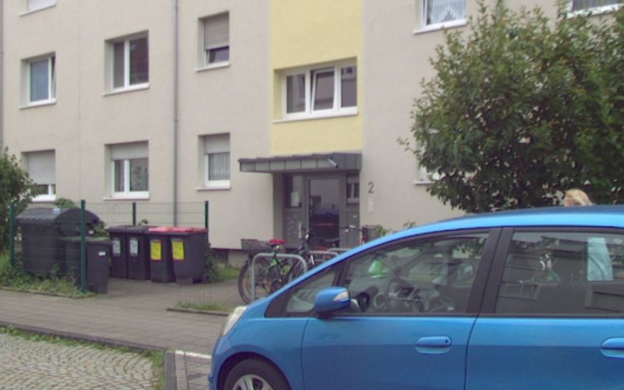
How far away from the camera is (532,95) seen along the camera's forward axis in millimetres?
8921

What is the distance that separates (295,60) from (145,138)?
487cm

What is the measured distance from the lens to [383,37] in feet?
47.5

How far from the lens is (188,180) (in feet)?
57.3

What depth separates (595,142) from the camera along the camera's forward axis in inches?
335

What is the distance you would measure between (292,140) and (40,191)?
721 cm

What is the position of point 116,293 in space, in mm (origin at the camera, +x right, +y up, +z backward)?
(-3461, -1684, -12936)

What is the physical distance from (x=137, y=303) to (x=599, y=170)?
6.88 metres

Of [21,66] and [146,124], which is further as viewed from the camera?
[21,66]

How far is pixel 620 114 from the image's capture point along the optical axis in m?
8.80

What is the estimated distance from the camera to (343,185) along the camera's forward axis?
1832cm

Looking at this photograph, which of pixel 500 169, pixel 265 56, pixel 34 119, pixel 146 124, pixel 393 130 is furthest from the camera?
pixel 34 119

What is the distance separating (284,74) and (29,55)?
9325 mm

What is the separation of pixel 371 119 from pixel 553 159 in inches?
240

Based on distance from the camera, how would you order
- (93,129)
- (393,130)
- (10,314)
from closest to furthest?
1. (10,314)
2. (393,130)
3. (93,129)

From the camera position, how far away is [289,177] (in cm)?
1616

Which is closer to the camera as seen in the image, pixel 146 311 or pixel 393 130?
pixel 146 311

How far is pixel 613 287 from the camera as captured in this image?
4895mm

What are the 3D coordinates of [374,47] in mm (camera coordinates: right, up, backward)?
(1187, 2768, -14580)

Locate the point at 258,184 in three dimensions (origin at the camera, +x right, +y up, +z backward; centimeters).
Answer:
(-119, 23, -1626)

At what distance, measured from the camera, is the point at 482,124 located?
9.14 metres

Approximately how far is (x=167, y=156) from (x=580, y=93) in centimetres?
1092

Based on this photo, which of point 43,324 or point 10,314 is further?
point 10,314
